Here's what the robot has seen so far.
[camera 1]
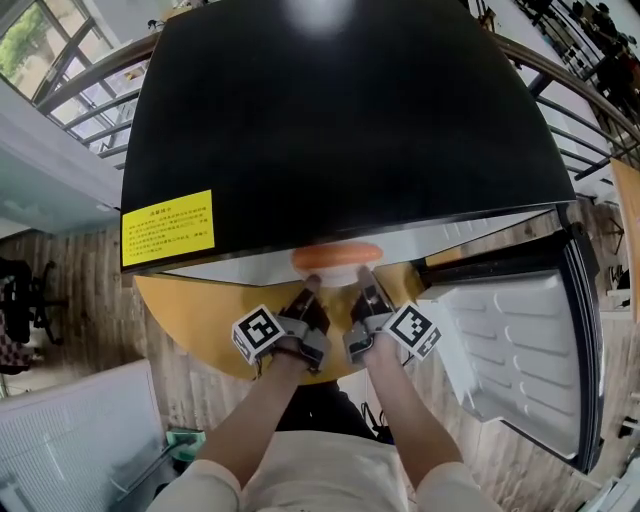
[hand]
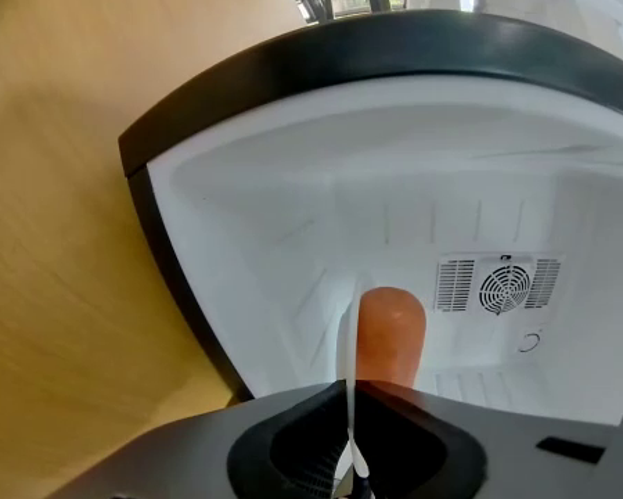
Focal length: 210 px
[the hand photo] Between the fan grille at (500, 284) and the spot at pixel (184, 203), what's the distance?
~36.1 centimetres
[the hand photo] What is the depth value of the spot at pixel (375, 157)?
~22.9 centimetres
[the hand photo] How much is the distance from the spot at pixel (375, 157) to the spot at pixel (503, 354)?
~40.7 centimetres
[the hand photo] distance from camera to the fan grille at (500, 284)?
~22.6 centimetres
